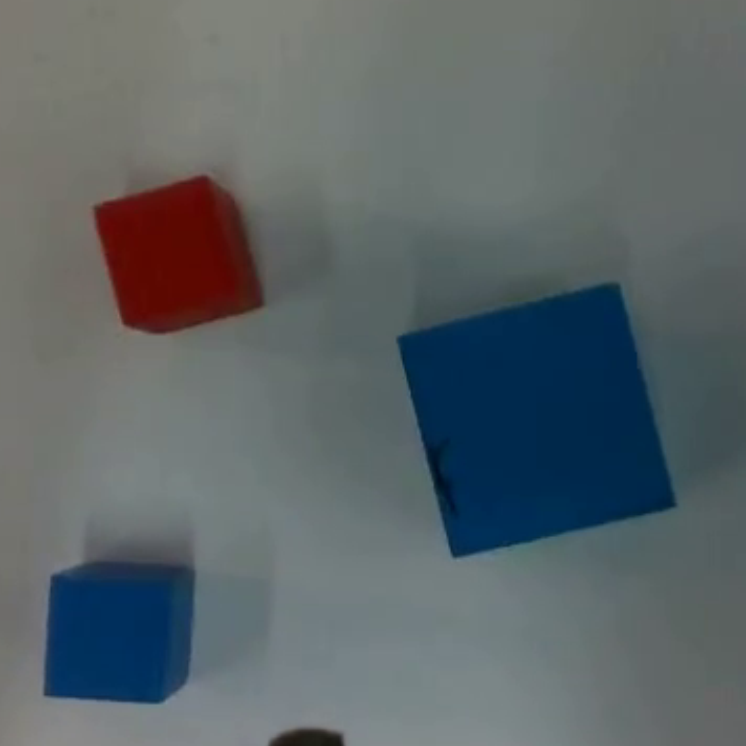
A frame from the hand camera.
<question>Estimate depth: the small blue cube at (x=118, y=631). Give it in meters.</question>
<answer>0.296 m</answer>
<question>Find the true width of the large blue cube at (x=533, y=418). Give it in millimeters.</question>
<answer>48 mm</answer>
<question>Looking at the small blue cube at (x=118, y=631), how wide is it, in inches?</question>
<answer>1.4 in</answer>
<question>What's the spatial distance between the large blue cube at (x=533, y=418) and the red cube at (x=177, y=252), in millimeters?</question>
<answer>94 mm</answer>
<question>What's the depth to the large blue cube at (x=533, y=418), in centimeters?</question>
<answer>26.8 cm</answer>
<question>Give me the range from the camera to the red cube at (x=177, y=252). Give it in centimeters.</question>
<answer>29.8 cm</answer>
